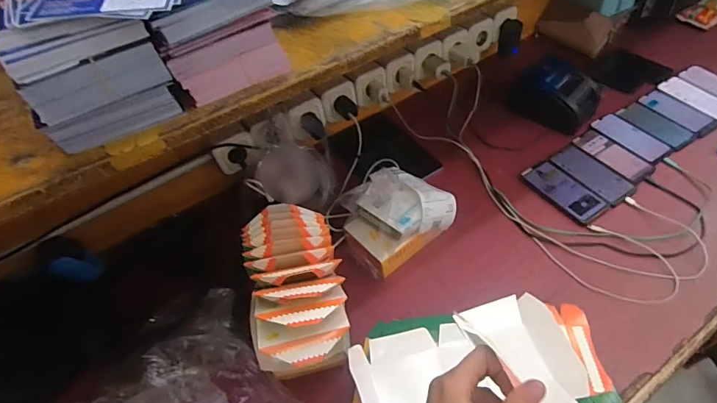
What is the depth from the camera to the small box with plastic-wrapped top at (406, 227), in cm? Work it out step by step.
Edge pixels: (358, 259), (444, 190)
Actual size across the line of sight ≈ 20.0 cm
Size in the image = √((444 - 358)² + (259 - 190)²) = 110 px
Focal length ≈ 430 px
Depth = focal length × actual size / size in the image = 430 × 20.0 / 110 = 78.2 cm
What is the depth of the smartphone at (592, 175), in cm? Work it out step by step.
Edge pixels: (559, 152), (626, 197)
Actual size across the line of sight ≈ 16.8 cm
Size in the image = √((626 - 559)² + (197 - 152)²) = 81 px
Depth = focal length × actual size / size in the image = 430 × 16.8 / 81 = 89.2 cm
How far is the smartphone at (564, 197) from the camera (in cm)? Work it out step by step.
Edge pixels: (530, 167), (597, 217)
Actual size across the line of sight ≈ 16.8 cm
Size in the image = √((597 - 530)² + (217 - 167)²) = 84 px
Depth = focal length × actual size / size in the image = 430 × 16.8 / 84 = 86.0 cm
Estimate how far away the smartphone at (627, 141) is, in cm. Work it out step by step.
Edge pixels: (598, 119), (664, 157)
Actual size across the line of sight ≈ 16.9 cm
Size in the image = √((664 - 598)² + (157 - 119)²) = 76 px
Depth = focal length × actual size / size in the image = 430 × 16.9 / 76 = 95.6 cm
